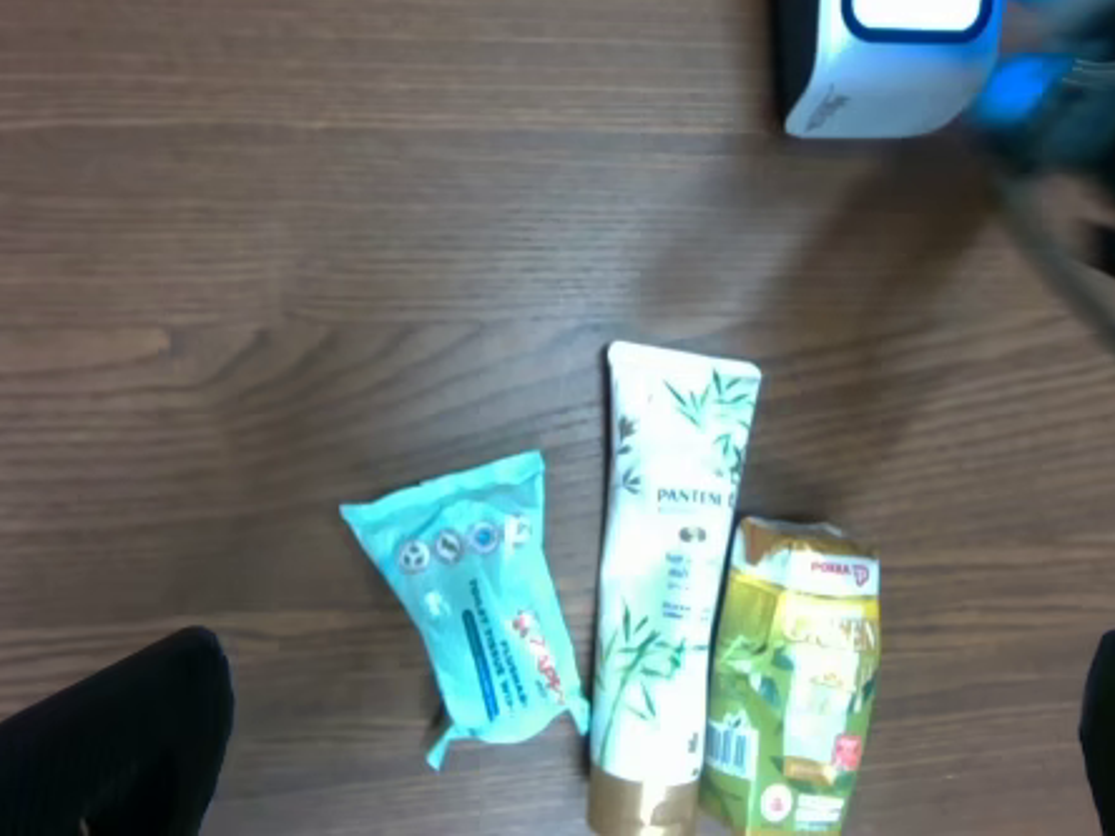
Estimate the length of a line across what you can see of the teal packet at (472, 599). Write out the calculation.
Real size ≈ 11.4 cm
Edges: (440, 479), (511, 740)
Size in the image = √((511 - 440)² + (740 - 479)²) = 270 px
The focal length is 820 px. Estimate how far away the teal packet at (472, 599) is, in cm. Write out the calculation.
Distance = focal length · real size / size in the image = 820 · 11.4 / 270 = 34.6 cm
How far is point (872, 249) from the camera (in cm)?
41.9
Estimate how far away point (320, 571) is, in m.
0.358
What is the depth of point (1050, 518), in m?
0.435
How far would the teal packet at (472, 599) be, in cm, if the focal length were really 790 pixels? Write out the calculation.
Distance = focal length · real size / size in the image = 790 · 11.4 / 270 = 33.4 cm
